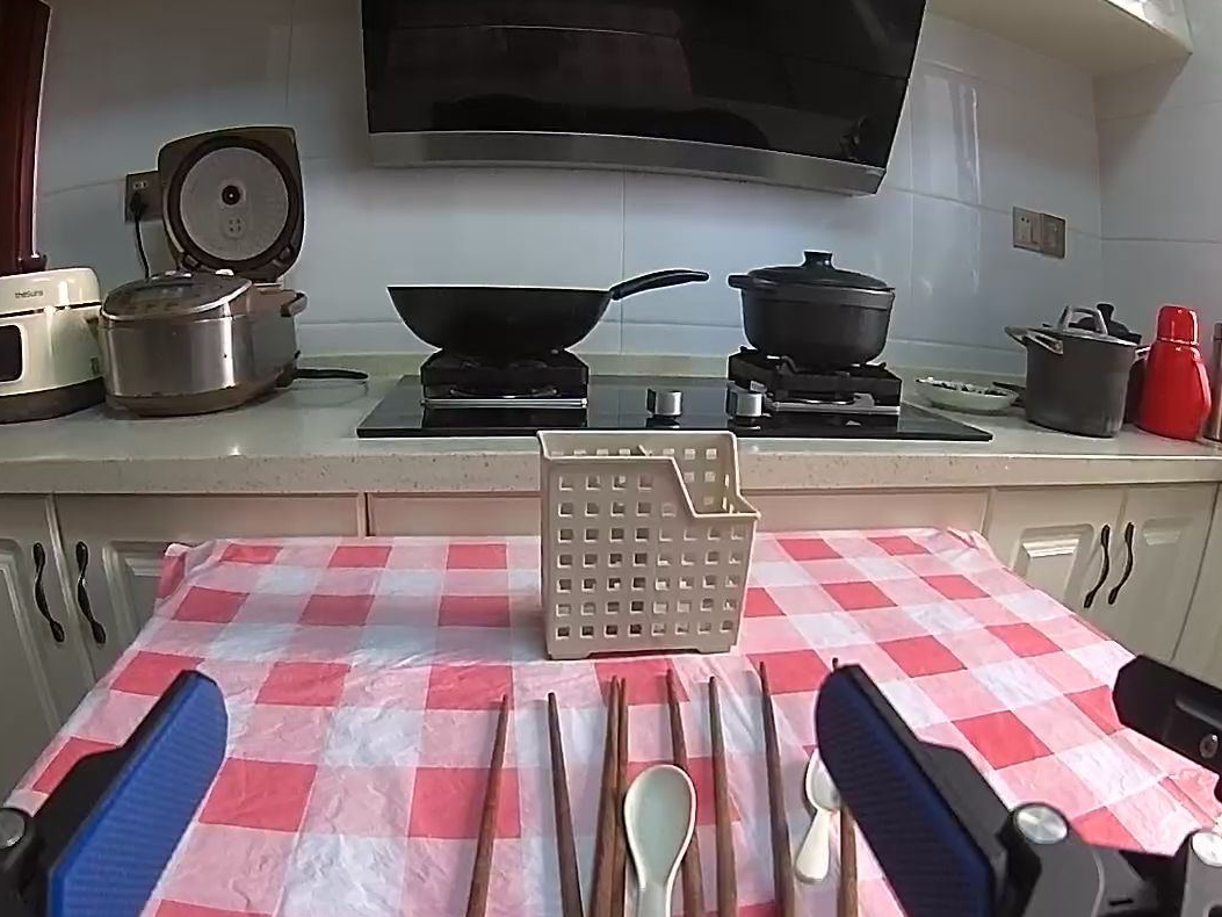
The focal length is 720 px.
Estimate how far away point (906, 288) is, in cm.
125.9
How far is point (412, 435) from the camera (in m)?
0.760
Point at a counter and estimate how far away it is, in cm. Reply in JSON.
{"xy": [178, 456], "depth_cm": 67.9}
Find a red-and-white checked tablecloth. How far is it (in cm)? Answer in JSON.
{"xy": [317, 793], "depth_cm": 34.7}
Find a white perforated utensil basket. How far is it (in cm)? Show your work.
Position in the image: (644, 557)
Edge pixels: (540, 545), (753, 541)
Apparent size = √((753 − 540)² + (545 − 541)²) = 213 px
Real size ≈ 14.6 cm
Depth = focal length × real size / apparent size = 720 × 14.6 / 213 = 49.4 cm
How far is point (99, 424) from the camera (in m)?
0.852
